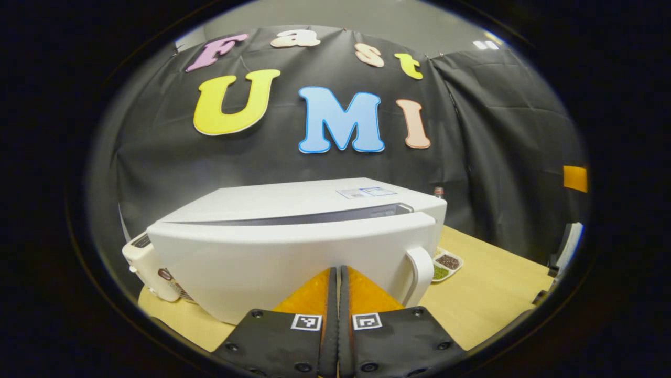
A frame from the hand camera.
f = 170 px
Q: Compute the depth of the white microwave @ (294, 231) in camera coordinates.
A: About 13.7 centimeters.
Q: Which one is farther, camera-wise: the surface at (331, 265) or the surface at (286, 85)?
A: The surface at (286, 85).
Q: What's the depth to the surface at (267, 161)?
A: About 54.1 centimeters.
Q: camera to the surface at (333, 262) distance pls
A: About 13.9 centimeters.
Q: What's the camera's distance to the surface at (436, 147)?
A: About 76.4 centimeters.
